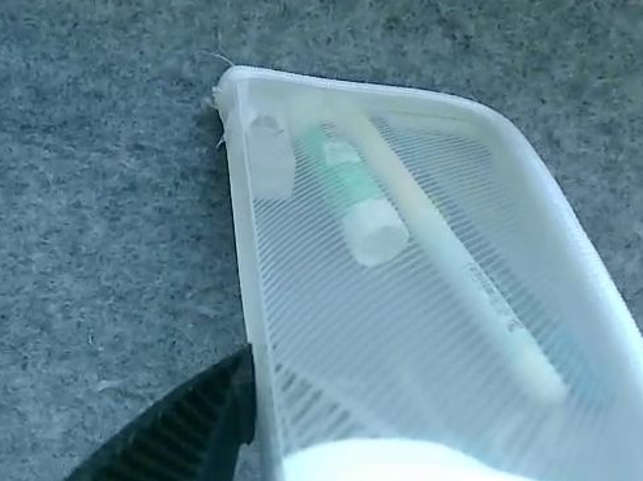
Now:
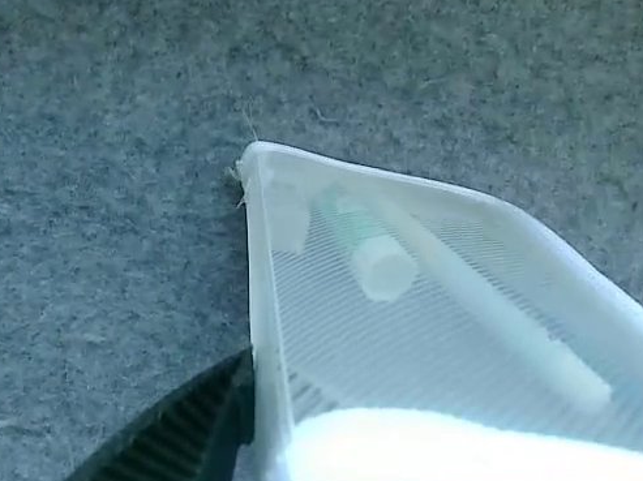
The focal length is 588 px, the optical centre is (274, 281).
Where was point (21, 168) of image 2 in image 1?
[153, 124]
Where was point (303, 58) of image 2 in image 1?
[467, 37]
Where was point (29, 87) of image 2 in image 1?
[171, 37]
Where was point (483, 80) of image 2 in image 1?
out of view
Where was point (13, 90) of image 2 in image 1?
[154, 38]
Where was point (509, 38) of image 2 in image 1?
out of view
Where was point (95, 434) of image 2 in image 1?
hidden
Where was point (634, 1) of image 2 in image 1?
out of view
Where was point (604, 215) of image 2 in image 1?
out of view
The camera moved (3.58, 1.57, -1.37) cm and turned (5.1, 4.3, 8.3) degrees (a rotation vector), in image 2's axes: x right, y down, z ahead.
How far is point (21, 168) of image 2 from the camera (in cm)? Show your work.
Match in image 1: (153, 124)
Lens distortion: small
Without the rotation = (153, 124) rotated by (-5.1, -4.3, -8.3) degrees = (91, 198)
Disparity in x = 91 − 21 = 70 px
Pixels from centre = 91 − 274 = -183 px
Depth = (focal length × move right − pixels from centre × move ahead) / disparity = (588 × 3.58 − (-183) × (-1.37)) / 70 = (2105.04 − 250.71) / 70 = 1854.33 / 70 = 26.5 cm
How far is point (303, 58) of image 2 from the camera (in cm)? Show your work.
Match in image 1: (467, 37)
Lens distortion: small
Without the rotation = (467, 37) rotated by (-5.1, -4.3, -8.3) degrees = (382, 80)
Disparity in x = 382 − 303 = 79 px
Pixels from centre = 382 − 274 = 108 px
Depth = (focal length × move right − pixels from centre × move ahead) / disparity = (588 × 3.58 − 108 × (-1.37)) / 79 = (2105.04 − (-147.96)) / 79 = 2253 / 79 = 28.5 cm
